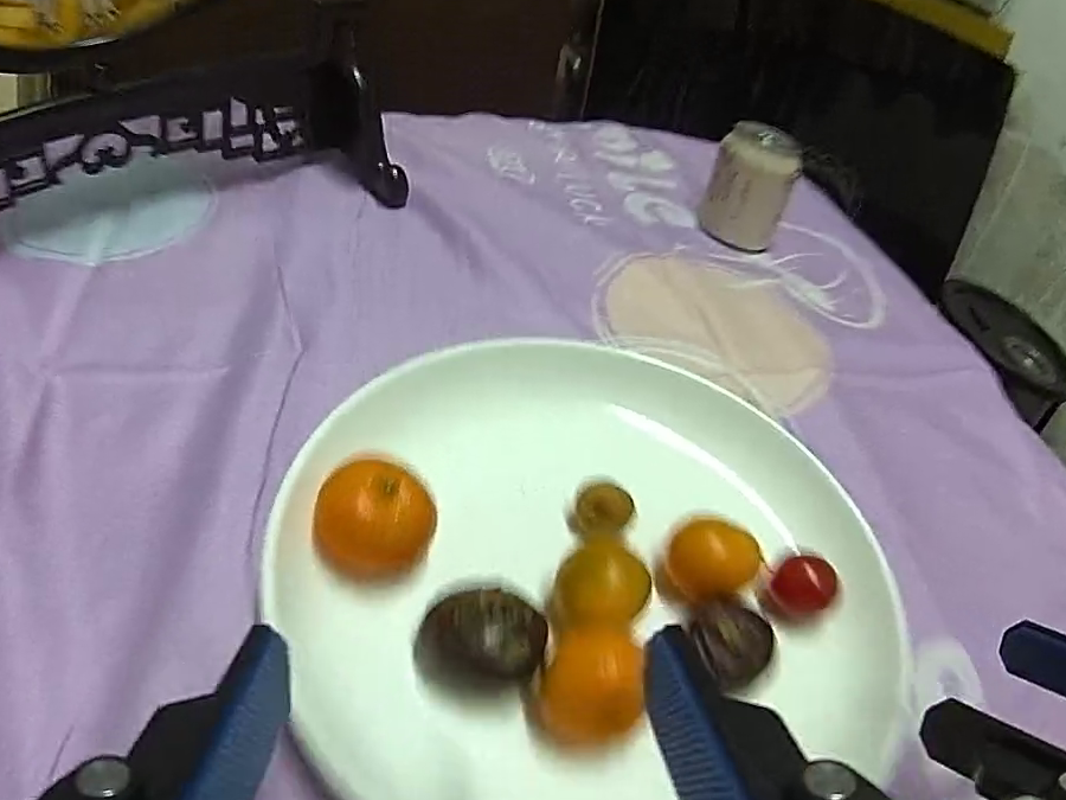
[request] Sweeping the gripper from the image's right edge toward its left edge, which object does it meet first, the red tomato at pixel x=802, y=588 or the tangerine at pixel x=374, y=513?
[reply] The red tomato.
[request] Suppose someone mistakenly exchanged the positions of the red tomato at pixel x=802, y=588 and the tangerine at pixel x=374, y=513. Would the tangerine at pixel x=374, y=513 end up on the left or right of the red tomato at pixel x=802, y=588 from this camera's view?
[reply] Right.
